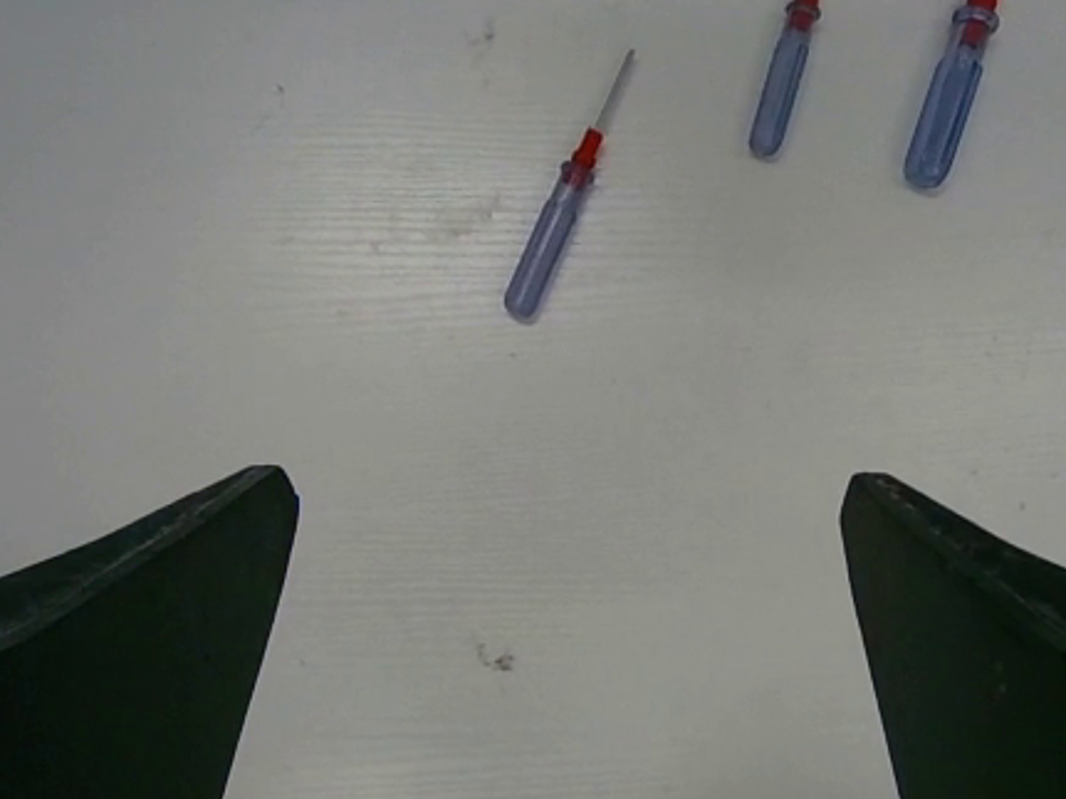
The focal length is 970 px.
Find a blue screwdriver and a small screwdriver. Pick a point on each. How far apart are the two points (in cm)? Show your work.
Blue screwdriver: at (960, 70), depth ≈ 41.9 cm
Small screwdriver: at (530, 280), depth ≈ 40.9 cm
Offset across the image ≈ 20.8 cm
Depth offset = 41.9 − 40.9 = 1.0 cm
Total distance = √(offset across the image² + depth offset²) = √(20.8² + 1.0²) = 20.8 cm
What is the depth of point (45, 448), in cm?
40.9
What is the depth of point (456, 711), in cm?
40.3
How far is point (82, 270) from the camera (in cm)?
41.7
